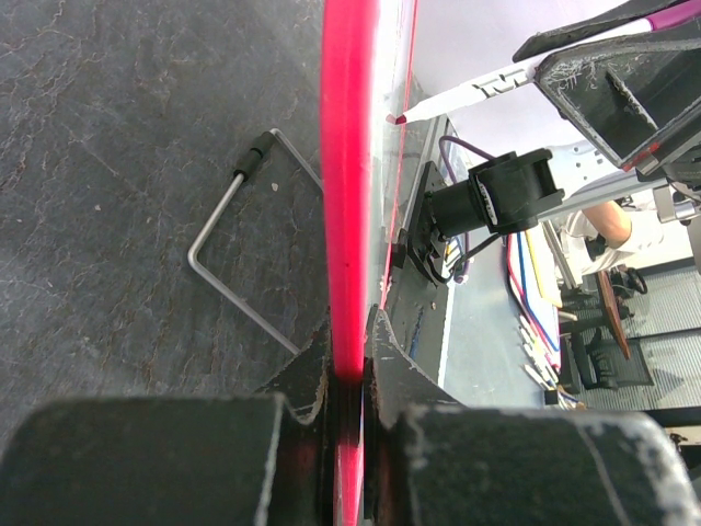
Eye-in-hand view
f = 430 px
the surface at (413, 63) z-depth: 71.3 centimetres.
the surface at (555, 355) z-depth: 92.4 centimetres.
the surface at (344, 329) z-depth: 8.2 centimetres.
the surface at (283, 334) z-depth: 28.9 centimetres.
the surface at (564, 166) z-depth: 47.0 centimetres.
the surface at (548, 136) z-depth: 77.4 centimetres.
